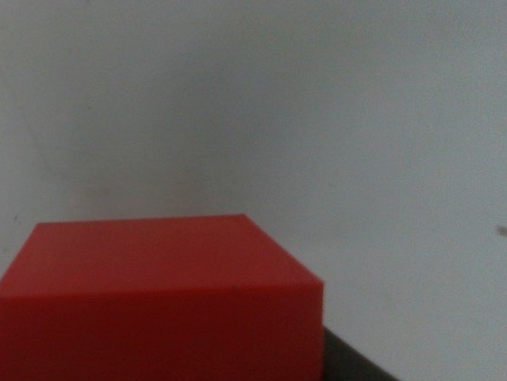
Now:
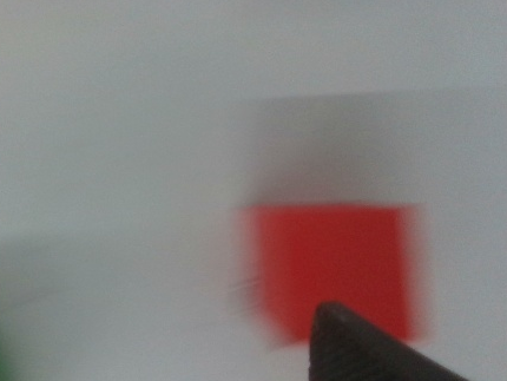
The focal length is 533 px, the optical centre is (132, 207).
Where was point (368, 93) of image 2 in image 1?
[231, 27]
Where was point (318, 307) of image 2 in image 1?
on the gripper
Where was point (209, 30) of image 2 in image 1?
out of view
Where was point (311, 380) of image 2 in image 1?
on the gripper
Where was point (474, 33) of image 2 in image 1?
out of view
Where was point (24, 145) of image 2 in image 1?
out of view
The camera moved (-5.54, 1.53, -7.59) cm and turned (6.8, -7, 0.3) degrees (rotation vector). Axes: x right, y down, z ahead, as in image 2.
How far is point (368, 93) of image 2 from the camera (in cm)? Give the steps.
In image 1: (231, 27)
Lens distortion: small
Without the rotation = (231, 27) rotated by (-6.8, 7, -0.3) degrees = (295, 90)
Disparity in x = 295 - 368 = -73 px
Pixels from centre = 295 - 132 = 163 px
Depth = (focal length * move right - pixels from centre * move ahead) / disparity = (533 * (-5.54) - 163 * (-7.59)) / (-73) = (-2952.82 - (-1237.17)) / (-73) = -1715.65 / (-73) = 23.5 cm
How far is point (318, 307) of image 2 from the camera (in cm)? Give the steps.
In image 1: it moves with the camera, so can't triangulate
Depth by eye ≈ 11.5 cm
